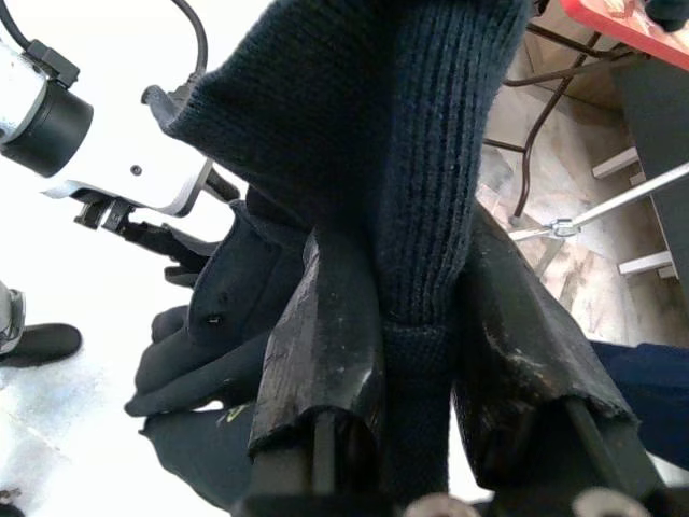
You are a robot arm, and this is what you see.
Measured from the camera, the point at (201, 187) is 252 millimetres away.
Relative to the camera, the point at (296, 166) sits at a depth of 76 millimetres.
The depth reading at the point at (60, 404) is 760 millimetres.
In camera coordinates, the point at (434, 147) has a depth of 57 millimetres.
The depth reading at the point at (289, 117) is 69 millimetres.
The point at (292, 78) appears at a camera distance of 64 millimetres.
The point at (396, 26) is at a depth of 60 millimetres.
